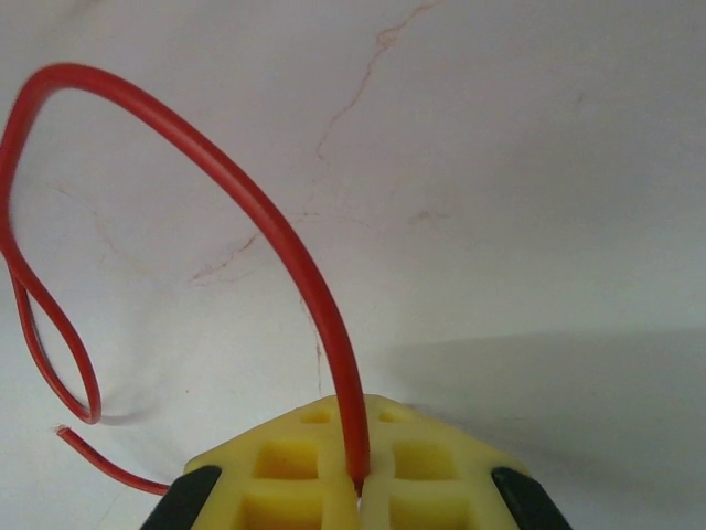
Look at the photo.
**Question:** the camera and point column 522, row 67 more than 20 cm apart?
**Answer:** no

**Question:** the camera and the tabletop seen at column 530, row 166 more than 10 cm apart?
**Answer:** no

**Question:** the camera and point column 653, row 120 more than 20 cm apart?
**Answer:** no

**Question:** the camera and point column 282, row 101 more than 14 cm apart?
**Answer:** no

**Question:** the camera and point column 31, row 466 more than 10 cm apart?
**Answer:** yes

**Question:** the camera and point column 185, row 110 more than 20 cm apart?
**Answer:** no

